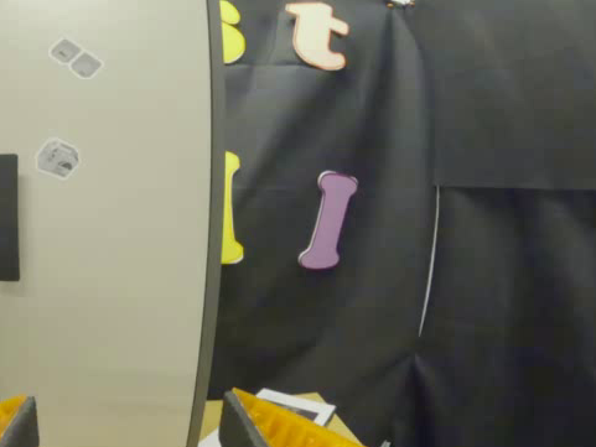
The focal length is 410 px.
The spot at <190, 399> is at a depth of 17.6 inches.
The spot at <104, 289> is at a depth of 14.7 inches.
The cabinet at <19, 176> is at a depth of 12.4 inches.
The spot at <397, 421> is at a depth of 48.1 inches.
